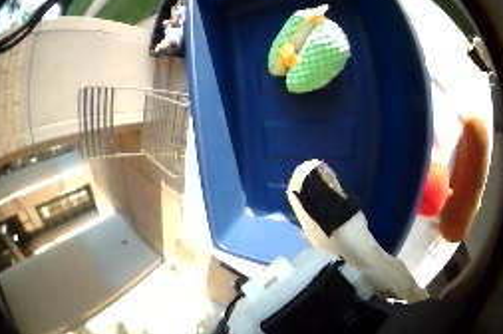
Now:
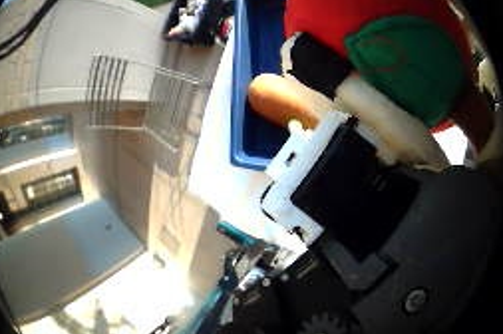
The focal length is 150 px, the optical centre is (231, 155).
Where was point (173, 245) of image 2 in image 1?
[189, 257]
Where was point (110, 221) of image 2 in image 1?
[126, 236]
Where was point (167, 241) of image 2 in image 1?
[183, 253]
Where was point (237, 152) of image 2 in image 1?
[212, 233]
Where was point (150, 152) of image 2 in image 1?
[154, 170]
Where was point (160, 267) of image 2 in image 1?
[178, 278]
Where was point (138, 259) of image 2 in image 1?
[155, 272]
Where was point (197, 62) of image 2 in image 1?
hidden
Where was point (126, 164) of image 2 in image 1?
[134, 181]
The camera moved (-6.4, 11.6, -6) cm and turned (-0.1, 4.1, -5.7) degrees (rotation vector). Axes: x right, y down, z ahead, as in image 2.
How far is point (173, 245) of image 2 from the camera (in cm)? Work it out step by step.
Match in image 1: (189, 257)
Lens distortion: too large to triangulate
Estimated depth: about 199.7 cm
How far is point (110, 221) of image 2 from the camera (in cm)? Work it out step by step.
Match in image 1: (126, 236)
Lens distortion: too large to triangulate
Estimated depth: about 269.0 cm
